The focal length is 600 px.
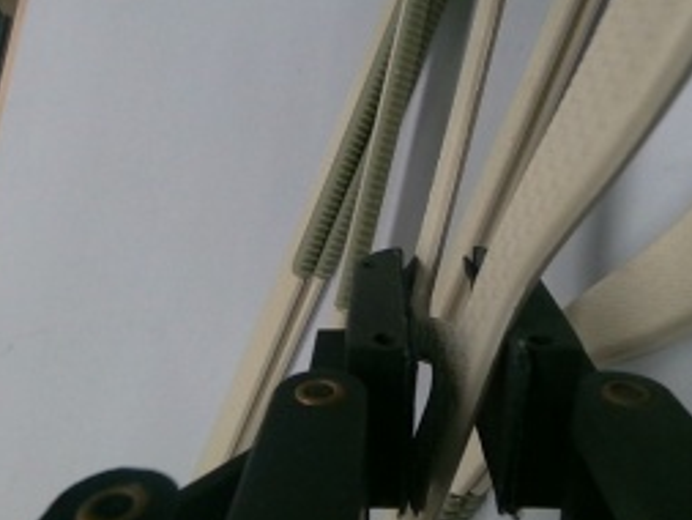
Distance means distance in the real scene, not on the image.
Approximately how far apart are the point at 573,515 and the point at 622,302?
0.211 ft

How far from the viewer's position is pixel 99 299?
0.904 feet

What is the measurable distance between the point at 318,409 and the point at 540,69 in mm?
105

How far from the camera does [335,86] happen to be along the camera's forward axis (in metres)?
0.197

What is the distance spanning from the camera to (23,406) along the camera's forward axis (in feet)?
1.006

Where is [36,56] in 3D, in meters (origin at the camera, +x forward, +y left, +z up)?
(0.393, 0.199, 0.132)

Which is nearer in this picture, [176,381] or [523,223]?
[523,223]

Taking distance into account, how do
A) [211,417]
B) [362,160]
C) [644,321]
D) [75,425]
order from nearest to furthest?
[644,321] → [362,160] → [211,417] → [75,425]

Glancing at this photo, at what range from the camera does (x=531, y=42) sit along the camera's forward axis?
15.0cm

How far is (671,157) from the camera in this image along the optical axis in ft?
0.398

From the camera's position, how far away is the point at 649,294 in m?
0.113

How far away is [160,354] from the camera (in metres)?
0.234

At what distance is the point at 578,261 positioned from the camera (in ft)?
0.428

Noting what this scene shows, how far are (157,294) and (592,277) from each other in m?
0.175

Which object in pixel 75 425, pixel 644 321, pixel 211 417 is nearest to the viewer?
pixel 644 321

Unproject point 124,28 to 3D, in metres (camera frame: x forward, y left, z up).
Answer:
(0.313, 0.114, 0.120)

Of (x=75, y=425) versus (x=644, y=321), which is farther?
(x=75, y=425)

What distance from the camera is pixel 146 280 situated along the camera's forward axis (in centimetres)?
25.2

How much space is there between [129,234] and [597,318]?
211 mm

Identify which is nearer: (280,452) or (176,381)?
(280,452)

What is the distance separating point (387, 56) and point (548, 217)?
0.129 metres

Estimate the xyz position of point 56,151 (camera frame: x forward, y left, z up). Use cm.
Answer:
(34.2, 16.3, 6.1)

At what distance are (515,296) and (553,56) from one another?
88 millimetres
